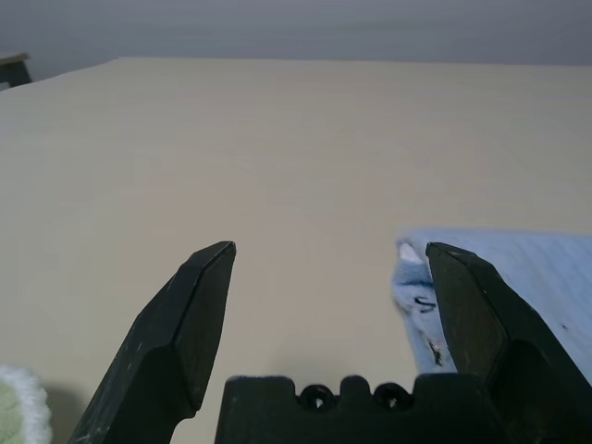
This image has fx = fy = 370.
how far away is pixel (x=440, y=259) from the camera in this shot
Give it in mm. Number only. 110
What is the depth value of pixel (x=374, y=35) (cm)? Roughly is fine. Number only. 77
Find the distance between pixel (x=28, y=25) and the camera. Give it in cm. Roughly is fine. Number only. 102
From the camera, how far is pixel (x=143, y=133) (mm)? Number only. 492
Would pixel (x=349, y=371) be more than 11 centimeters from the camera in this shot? Yes.
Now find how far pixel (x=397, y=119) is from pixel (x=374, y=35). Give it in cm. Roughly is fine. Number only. 38
